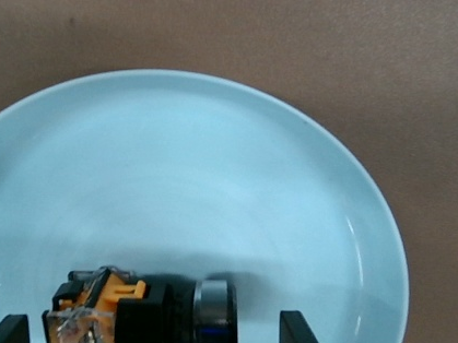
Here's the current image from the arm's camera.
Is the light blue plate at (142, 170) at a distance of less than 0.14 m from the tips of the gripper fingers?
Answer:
yes
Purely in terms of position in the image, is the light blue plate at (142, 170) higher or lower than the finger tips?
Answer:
higher
